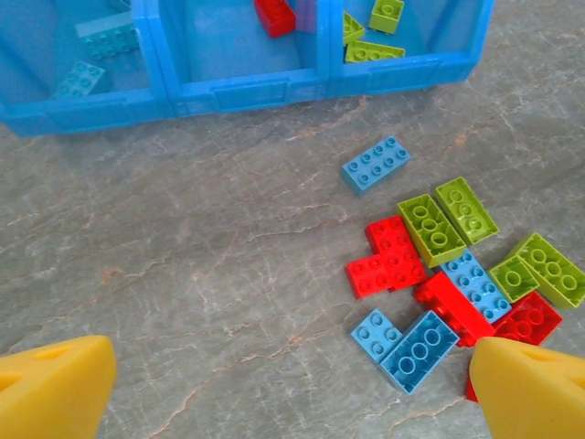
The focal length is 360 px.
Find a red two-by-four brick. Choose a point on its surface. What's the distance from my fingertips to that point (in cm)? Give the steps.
Where the fingertips would meet: pixel (292, 353), depth: about 9.4 cm
Red two-by-four brick: pixel (368, 276), depth: about 31.6 cm
Ahead = object depth - fingertip depth = 31.6 - 9.4 = 22.2 cm
Right of the fingertips: about 7.0 cm
Down from the fingertips: about 1.5 cm
Distance = sqrt(ahead^2 + right^2 + down^2) = sqrt(22.2^2 + 7.0^2 + 1.5^2) = 23.3 cm
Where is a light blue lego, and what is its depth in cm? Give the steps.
Position in the image: (387, 155)
Edges: (347, 183), (401, 145)
Size in pixels = sqrt((401 - 347)^2 + (183 - 145)^2) = 66 px
Actual size: about 6.8 cm
Depth = focal length * actual size / size in pixels = 360 * 6.8 / 66 = 37.1 cm
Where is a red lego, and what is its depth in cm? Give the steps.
Position in the image: (437, 293)
Edges: (444, 320), (467, 300)
Size in pixels = sqrt((467 - 444)^2 + (320 - 300)^2) = 30 px
Actual size: about 2.6 cm
Depth = focal length * actual size / size in pixels = 360 * 2.6 / 30 = 31.2 cm
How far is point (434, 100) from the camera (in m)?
0.403
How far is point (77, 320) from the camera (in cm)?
31.5
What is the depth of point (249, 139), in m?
0.380
